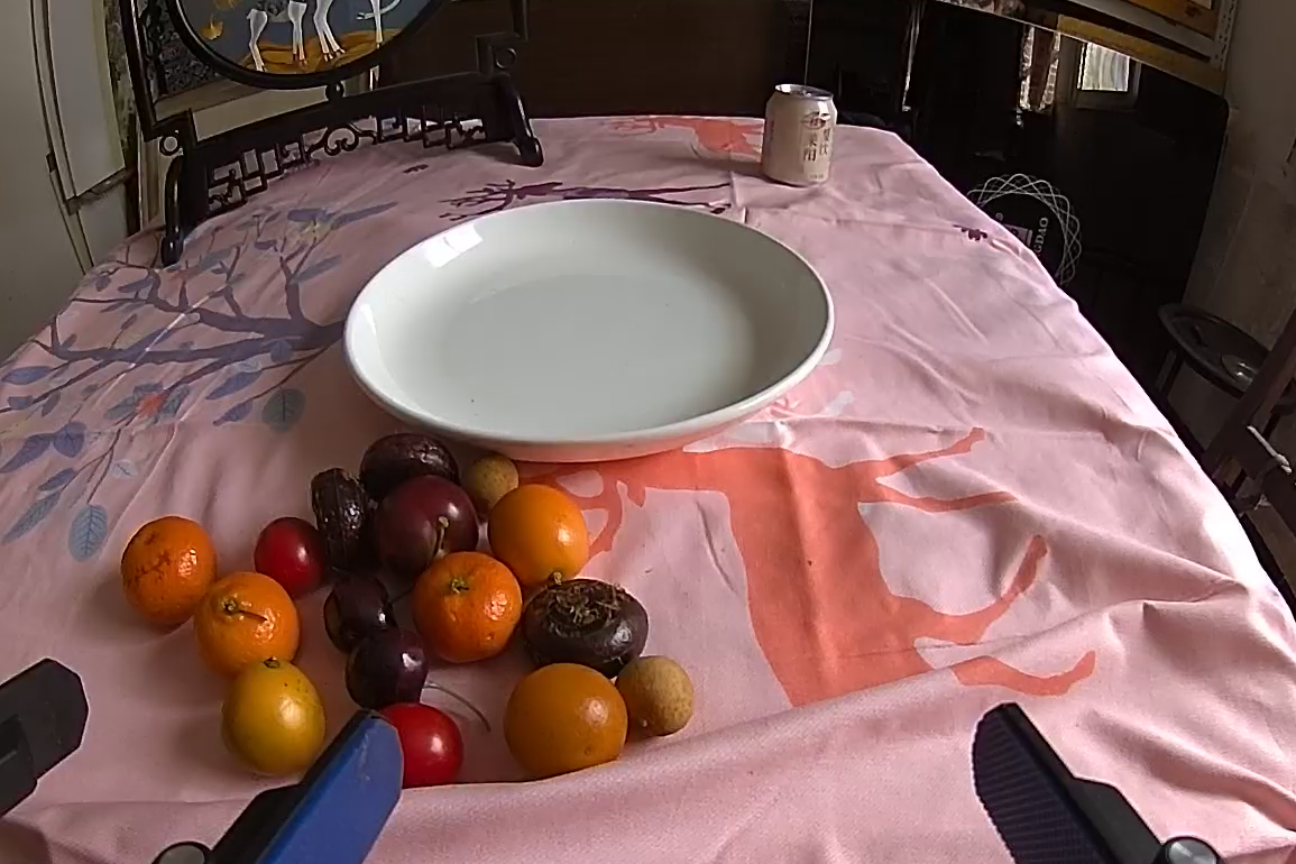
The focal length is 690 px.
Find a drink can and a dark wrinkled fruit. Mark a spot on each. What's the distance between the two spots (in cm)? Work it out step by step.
Drink can: at (802, 116), depth: about 52.6 cm
Dark wrinkled fruit: at (585, 623), depth: about 21.3 cm
Offset across the image: about 40.6 cm
Depth offset = 52.6 - 21.3 = 31.3 cm
Distance = sqrt(offset across the image^2 + depth offset^2) = sqrt(40.6^2 + 31.3^2) = 51.3 cm
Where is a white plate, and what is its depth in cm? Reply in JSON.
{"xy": [572, 329], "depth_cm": 36.2}
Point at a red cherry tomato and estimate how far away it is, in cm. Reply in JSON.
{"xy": [292, 551], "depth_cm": 22.5}
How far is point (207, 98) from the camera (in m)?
1.021
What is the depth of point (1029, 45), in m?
0.981
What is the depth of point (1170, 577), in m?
0.243
